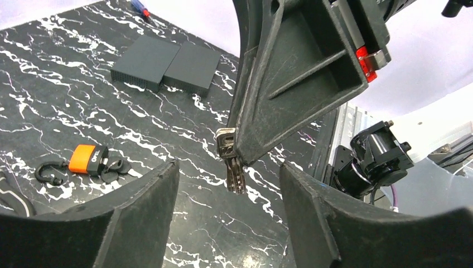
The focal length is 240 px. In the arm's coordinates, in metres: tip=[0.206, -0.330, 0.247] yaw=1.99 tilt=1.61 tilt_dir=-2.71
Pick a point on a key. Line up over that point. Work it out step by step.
Key: at (225, 133)
Going straight down, the gripper lands at: (228, 164)
Gap right in the image ≈ -0.007 m
Gap up in the image ≈ 0.007 m
Image right, in the arm's axes = (cos(yaw), sin(yaw)) = (cos(1.99), sin(1.99)) = (-0.407, 0.913)
Image up, in the arm's axes = (-sin(yaw), cos(yaw)) = (-0.913, -0.407)
Move = gap right · image right + gap up · image up = -0.007 · (-0.407, 0.913) + 0.007 · (-0.913, -0.407) = (-0.004, -0.009) m
Target = tip + move = (0.206, -0.330) + (-0.004, -0.009) = (0.202, -0.339) m
Length of the move = √((-0.004)² + (-0.009)²) = 0.010 m
Lined up to begin with (within 0.02 m)? 0.010 < 0.02, so yes
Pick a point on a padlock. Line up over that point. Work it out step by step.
Padlock: at (86, 163)
Going straight down, the gripper lands at: (228, 164)
Gap right in the image ≈ -0.158 m
Gap up in the image ≈ 0.115 m
Image right, in the arm's axes = (cos(yaw), sin(yaw)) = (cos(1.99), sin(1.99)) = (-0.407, 0.913)
Image up, in the arm's axes = (-sin(yaw), cos(yaw)) = (-0.913, -0.407)
Move = gap right · image right + gap up · image up = -0.158 · (-0.407, 0.913) + 0.115 · (-0.913, -0.407) = (-0.041, -0.191) m
Target = tip + move = (0.206, -0.330) + (-0.041, -0.191) = (0.165, -0.521) m
Length of the move = √((-0.041)² + (-0.191)²) = 0.195 m
Lined up to begin with (within 0.02 m)? 0.195 ≥ 0.02, so no
